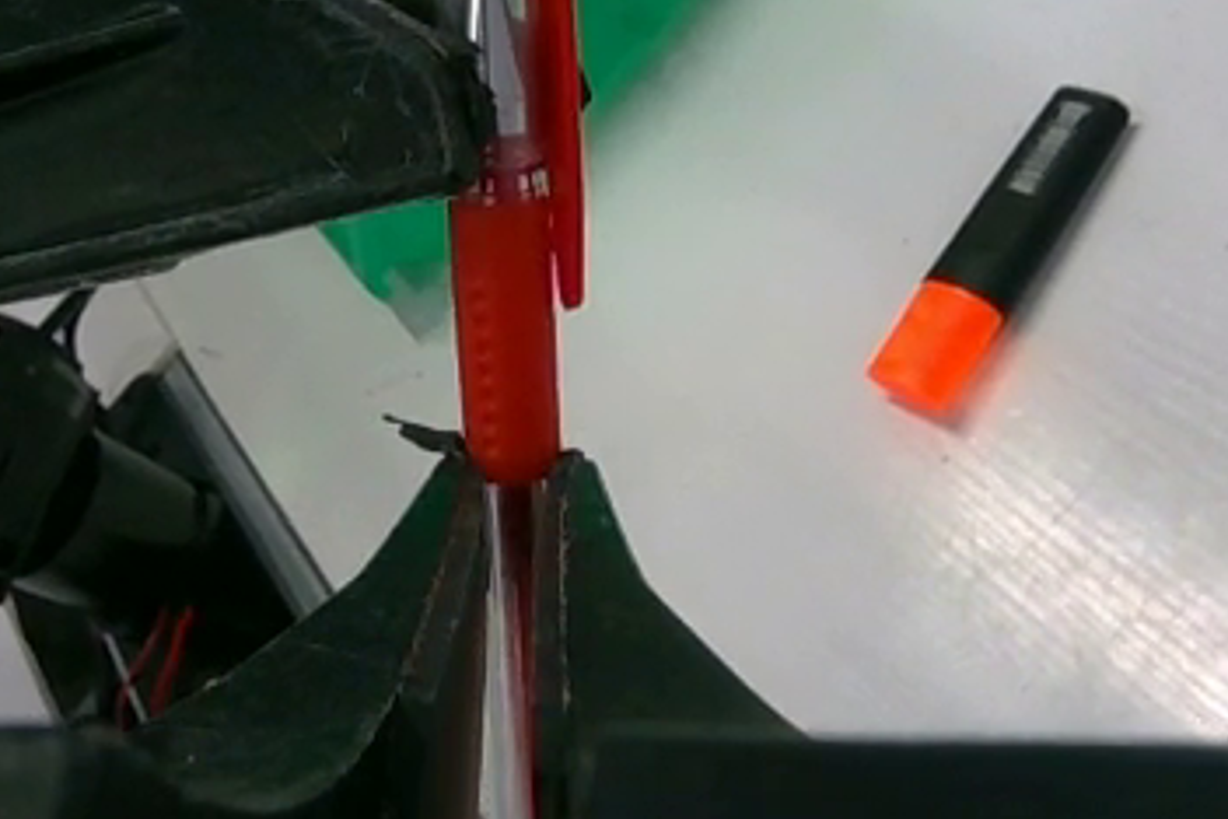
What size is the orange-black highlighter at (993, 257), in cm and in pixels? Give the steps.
Physical span ~ 10.5 cm
Endpoints: (905, 404), (1093, 93)
Span in pixels = sqrt((1093 - 905)**2 + (404 - 93)**2) = 363 px
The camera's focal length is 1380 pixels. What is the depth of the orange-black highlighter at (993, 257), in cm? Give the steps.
Distance = focal length * physical span / span in pixels = 1380 * 10.5 / 363 = 39.9 cm
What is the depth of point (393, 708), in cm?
8.1
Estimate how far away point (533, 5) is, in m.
0.131
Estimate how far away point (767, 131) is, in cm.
47.5
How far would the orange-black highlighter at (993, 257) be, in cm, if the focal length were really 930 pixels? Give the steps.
Distance = focal length * physical span / span in pixels = 930 * 10.5 / 363 = 26.9 cm
